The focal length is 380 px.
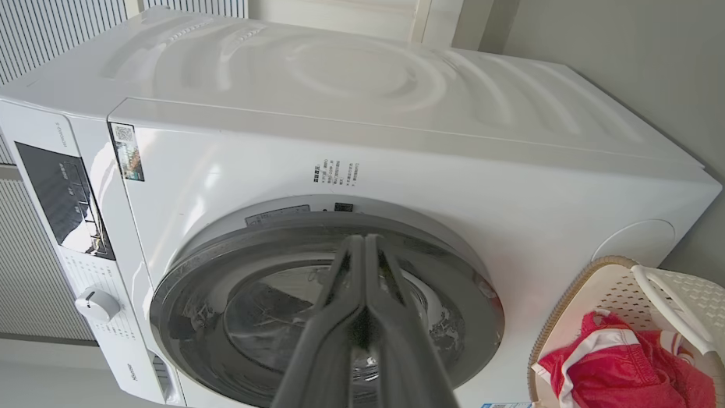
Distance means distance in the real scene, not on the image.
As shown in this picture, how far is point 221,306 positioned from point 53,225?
0.729 feet

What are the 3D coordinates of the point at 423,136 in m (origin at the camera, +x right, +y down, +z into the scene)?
(0.066, -0.073, 0.425)

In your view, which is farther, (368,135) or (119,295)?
(119,295)

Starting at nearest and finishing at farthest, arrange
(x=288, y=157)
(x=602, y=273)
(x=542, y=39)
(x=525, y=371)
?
(x=288, y=157) < (x=602, y=273) < (x=525, y=371) < (x=542, y=39)

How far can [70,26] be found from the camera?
1.107 metres

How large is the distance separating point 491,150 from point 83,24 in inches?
49.77

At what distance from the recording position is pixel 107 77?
0.437m

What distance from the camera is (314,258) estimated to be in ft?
1.423

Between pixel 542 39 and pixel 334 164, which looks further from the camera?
pixel 542 39

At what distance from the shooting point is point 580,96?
2.032ft

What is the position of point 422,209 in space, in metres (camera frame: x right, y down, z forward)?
(0.068, 0.007, 0.442)

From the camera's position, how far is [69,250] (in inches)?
18.55

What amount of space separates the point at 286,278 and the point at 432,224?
0.201 meters

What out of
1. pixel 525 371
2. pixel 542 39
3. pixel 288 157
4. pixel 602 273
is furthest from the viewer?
pixel 542 39

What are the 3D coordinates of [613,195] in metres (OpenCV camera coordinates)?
(0.287, -0.010, 0.441)

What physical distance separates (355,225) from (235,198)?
0.464 ft

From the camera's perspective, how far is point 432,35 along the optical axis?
1.271m

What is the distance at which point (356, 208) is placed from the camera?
1.417 feet

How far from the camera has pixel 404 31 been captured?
49.41 inches

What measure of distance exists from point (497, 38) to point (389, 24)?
0.355 m

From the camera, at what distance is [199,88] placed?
449 millimetres

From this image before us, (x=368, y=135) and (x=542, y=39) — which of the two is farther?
(x=542, y=39)

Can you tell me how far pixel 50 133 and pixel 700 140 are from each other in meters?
0.767
